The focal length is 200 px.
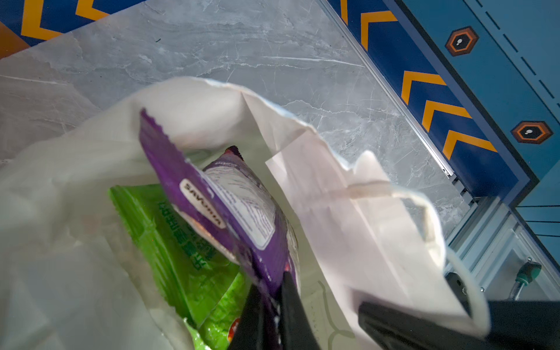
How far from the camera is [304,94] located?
39.9cm

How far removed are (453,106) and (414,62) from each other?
4.88 inches

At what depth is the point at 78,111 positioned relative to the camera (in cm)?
31.2

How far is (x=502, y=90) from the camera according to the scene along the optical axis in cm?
35.3

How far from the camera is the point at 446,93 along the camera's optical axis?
42.2 cm

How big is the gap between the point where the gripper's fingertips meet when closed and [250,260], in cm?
2.4

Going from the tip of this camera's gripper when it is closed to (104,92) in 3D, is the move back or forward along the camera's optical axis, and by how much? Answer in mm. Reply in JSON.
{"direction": "forward", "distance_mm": 231}

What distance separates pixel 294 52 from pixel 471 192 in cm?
53.7

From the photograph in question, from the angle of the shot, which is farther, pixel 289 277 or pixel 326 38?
pixel 326 38

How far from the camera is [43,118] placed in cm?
30.1

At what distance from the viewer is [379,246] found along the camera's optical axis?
80mm

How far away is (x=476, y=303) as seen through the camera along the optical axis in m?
0.075

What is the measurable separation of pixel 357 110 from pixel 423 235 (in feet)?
1.302

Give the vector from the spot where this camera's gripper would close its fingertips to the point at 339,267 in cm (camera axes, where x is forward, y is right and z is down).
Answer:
(0.8, 3.5, -0.4)

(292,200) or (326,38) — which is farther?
(326,38)

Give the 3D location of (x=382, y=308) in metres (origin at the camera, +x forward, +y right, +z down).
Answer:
(0.092, 0.051, 0.060)

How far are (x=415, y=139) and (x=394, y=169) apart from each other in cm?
9.1

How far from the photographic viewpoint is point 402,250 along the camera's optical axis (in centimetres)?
7.4

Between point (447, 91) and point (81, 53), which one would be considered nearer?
point (81, 53)

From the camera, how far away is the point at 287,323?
0.211ft

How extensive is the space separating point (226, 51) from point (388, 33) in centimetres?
36.9

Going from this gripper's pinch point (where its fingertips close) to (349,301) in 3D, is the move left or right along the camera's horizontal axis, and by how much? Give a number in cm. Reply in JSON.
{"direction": "right", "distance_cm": 4.3}

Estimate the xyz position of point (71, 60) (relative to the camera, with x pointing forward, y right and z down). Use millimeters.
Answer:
(324, -334, -172)

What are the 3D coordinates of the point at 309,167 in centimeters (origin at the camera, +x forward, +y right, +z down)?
(9.2, 1.7, -0.2)

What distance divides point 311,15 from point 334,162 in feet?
1.599

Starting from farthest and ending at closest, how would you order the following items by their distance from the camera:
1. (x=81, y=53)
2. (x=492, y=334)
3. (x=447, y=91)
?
(x=447, y=91) → (x=81, y=53) → (x=492, y=334)

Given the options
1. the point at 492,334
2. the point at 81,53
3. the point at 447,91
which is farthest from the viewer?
the point at 447,91
